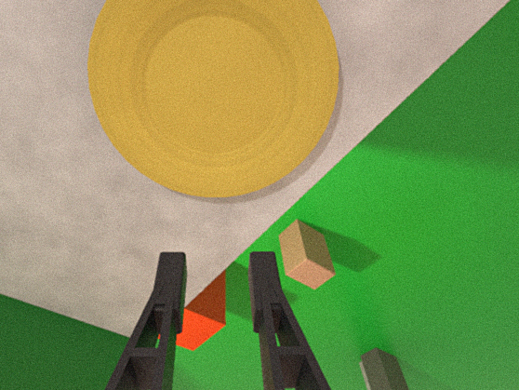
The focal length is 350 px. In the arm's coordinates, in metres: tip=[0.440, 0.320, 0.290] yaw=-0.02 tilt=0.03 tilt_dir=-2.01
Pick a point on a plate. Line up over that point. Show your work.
Plate: at (213, 88)
Where the gripper would land: (220, 99)
Gap right in the image ≈ -0.005 m
Gap up in the image ≈ 0.010 m
Image right, in the arm's axes = (cos(yaw), sin(yaw)) = (cos(-0.02), sin(-0.02)) = (1.000, -0.020)
Image up, in the arm's axes = (-sin(yaw), cos(yaw)) = (0.020, 1.000)
Move = gap right × image right + gap up × image up = -0.005 × (1.000, -0.020) + 0.010 × (0.020, 1.000) = (-0.005, 0.010) m
Target = tip + move = (0.440, 0.320) + (-0.005, 0.010) = (0.435, 0.330) m
Length of the move = √((-0.005)² + 0.010²) = 0.011 m
Already lined up (within 0.02 m)? 0.011 < 0.02, so yes
